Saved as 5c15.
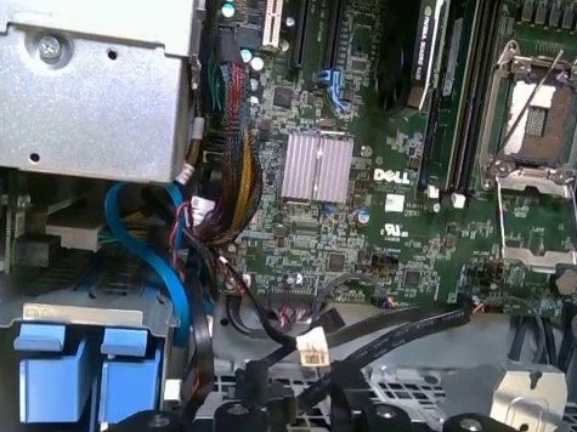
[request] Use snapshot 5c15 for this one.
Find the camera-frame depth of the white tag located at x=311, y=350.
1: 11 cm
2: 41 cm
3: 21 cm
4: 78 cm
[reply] 3
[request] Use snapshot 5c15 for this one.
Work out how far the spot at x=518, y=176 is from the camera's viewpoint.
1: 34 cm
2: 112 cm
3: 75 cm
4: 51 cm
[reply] 1
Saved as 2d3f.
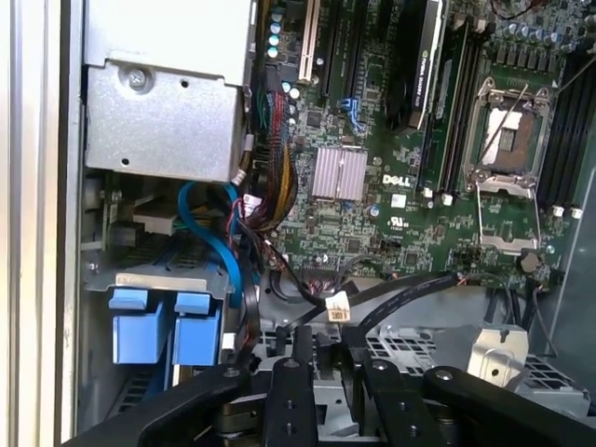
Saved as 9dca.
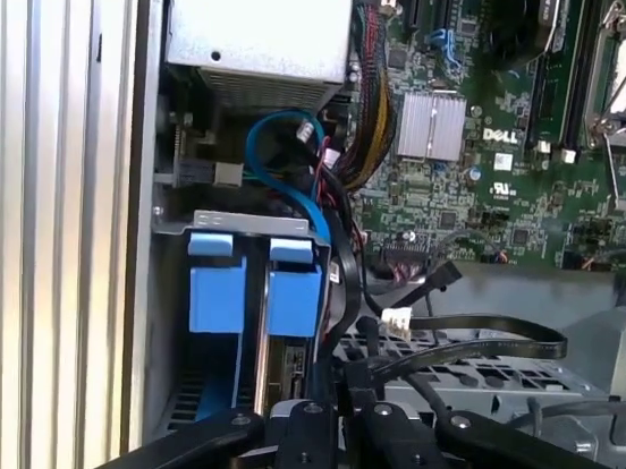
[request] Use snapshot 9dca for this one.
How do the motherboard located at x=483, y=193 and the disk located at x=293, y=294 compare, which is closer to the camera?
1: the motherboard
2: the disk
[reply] 2
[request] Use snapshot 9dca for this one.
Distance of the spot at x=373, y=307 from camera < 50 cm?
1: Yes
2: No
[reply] 1
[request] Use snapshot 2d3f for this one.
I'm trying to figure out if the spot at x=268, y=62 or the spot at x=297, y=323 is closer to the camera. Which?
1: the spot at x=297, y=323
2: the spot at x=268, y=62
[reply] 2
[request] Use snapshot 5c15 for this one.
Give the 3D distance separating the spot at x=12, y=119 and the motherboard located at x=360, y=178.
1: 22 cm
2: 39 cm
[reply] 1
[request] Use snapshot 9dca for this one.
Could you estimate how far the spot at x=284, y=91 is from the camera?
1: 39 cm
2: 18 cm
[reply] 2
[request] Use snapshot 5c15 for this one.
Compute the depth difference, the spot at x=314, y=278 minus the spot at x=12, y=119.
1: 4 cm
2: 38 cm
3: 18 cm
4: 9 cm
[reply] 3
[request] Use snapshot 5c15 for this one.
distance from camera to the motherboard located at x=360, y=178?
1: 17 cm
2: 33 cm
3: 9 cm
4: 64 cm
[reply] 2
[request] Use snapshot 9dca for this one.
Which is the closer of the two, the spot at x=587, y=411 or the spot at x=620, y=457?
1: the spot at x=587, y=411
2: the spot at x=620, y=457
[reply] 1
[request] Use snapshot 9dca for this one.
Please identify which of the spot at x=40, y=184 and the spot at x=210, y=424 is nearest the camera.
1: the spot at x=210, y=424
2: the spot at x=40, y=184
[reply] 1
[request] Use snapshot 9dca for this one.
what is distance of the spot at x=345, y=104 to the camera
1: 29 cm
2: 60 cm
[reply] 1
